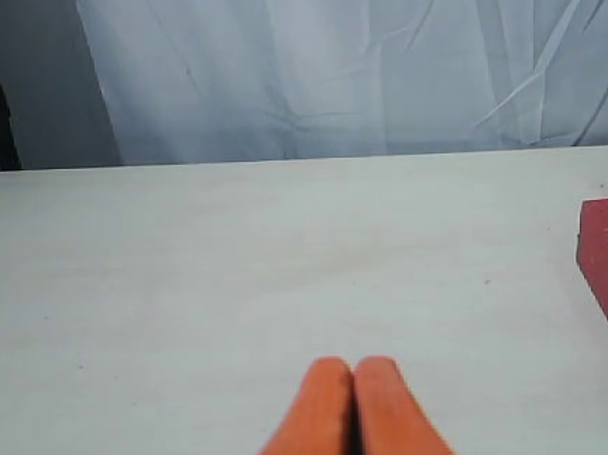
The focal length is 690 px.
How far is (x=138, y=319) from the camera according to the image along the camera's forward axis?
1.605ft

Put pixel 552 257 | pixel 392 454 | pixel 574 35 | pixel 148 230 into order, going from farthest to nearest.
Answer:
pixel 574 35 → pixel 148 230 → pixel 552 257 → pixel 392 454

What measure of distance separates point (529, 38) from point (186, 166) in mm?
372

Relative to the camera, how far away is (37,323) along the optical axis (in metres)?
0.494

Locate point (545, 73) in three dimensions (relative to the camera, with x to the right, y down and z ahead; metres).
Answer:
(0.249, -0.159, 0.707)

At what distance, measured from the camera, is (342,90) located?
0.724 meters

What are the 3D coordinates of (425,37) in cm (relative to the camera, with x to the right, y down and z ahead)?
(12.2, -19.2, 69.3)

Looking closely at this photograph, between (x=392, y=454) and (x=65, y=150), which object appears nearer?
(x=392, y=454)

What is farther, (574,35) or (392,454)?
(574,35)

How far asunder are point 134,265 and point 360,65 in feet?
1.036

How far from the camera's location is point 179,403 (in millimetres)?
410

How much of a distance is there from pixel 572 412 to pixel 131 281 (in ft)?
1.067

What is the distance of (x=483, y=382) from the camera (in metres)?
0.402

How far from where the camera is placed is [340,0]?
0.681 m

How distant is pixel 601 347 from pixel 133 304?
12.49 inches

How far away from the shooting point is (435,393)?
1.305 ft

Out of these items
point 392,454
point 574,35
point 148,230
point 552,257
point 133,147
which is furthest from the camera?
point 133,147

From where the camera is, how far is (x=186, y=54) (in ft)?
2.364

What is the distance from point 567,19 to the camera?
0.679 m

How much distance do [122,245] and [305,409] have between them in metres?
0.512

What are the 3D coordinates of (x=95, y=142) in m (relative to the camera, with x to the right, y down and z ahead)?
(-0.229, -0.093, 0.783)

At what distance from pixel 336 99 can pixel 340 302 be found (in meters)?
0.308

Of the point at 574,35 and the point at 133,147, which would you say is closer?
the point at 574,35
